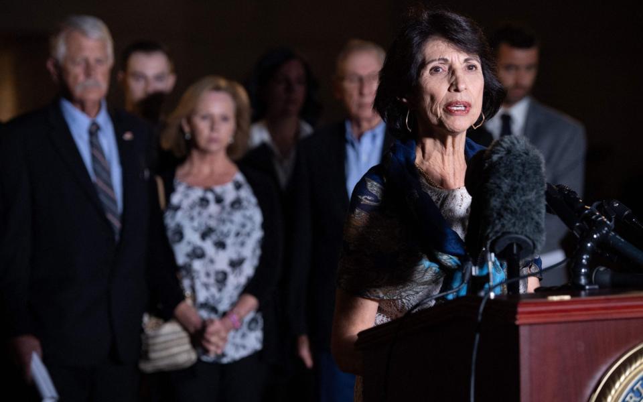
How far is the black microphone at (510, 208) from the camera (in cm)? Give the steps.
Edges: (521, 138), (521, 266)
Physical size across the line of sight ≈ 22.4 cm
Size in the image = 266 - 138 = 128 px
Focal length ≈ 1840 px
Distance = focal length × physical size / size in the image = 1840 × 22.4 / 128 = 322.0 cm
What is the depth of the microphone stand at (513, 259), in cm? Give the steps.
Edges: (511, 233), (511, 295)
Physical size across the line of sight ≈ 10.5 cm
Size in the image = 295 - 233 = 62 px
Distance = focal length × physical size / size in the image = 1840 × 10.5 / 62 = 311.6 cm
